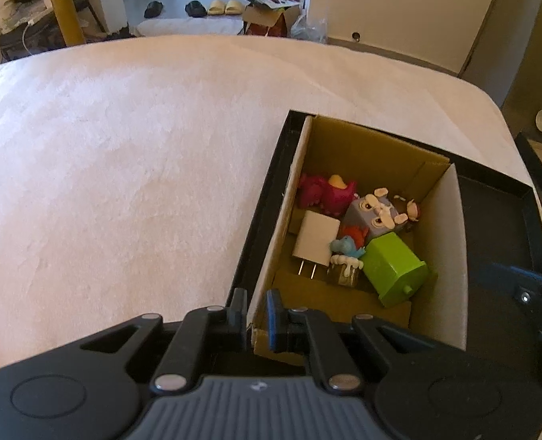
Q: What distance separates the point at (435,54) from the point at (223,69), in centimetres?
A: 137.7
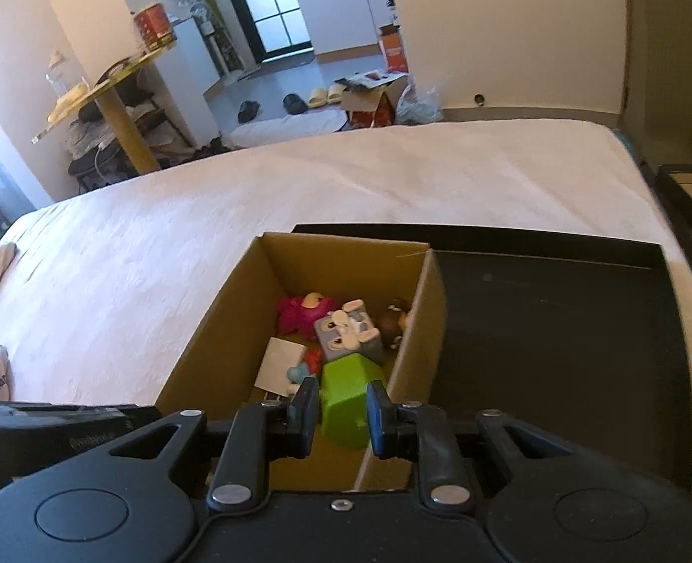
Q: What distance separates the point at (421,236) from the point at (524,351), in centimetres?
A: 15.3
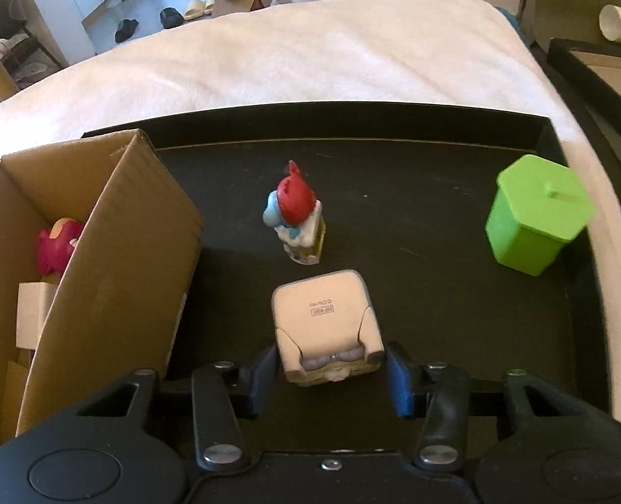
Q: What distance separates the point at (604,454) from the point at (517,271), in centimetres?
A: 15.8
